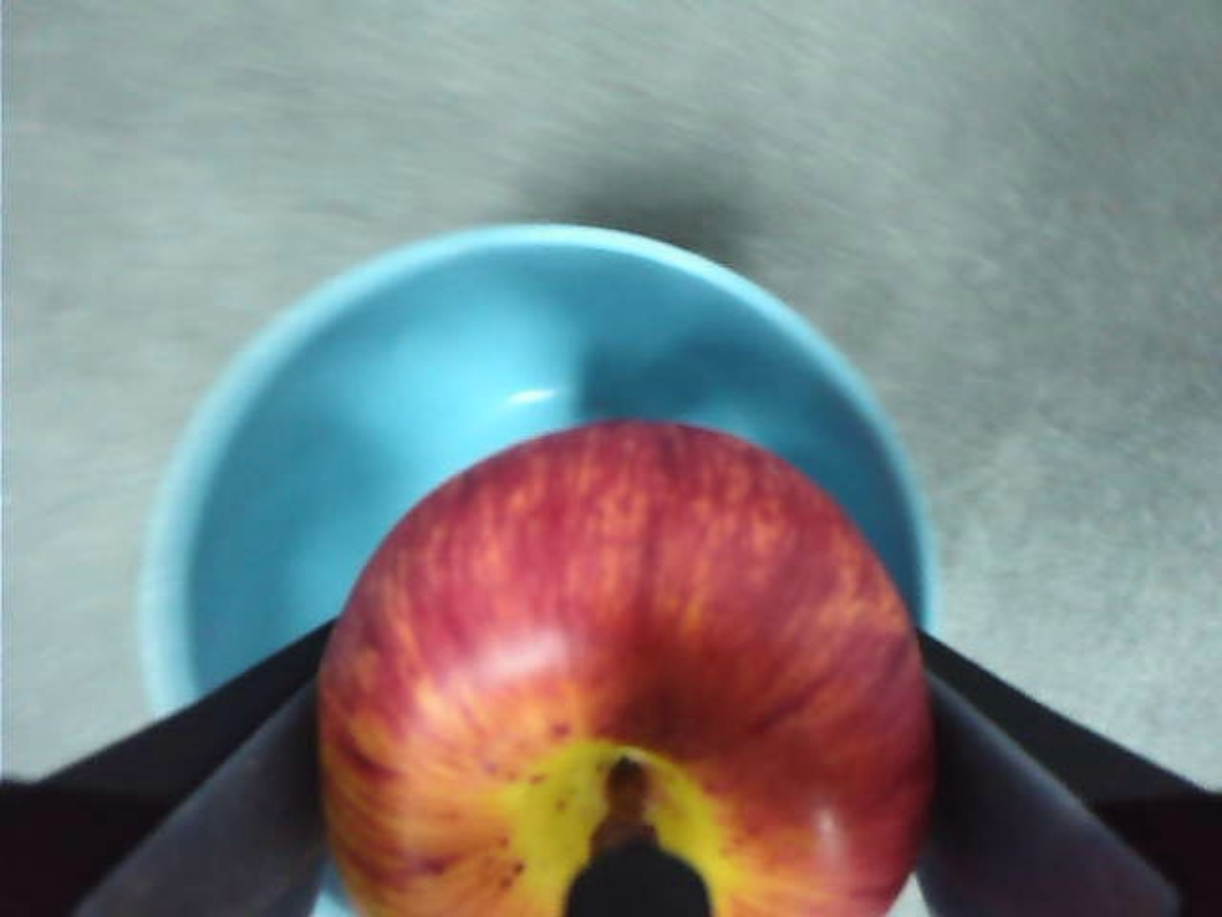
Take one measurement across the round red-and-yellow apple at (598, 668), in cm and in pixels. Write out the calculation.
Actual span ≈ 6.2 cm
Edge pixels: (321, 668), (921, 668)
Span in the image = 921 − 321 = 600 px
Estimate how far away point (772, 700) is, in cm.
8.0
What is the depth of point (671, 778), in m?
0.081
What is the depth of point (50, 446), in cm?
19.3
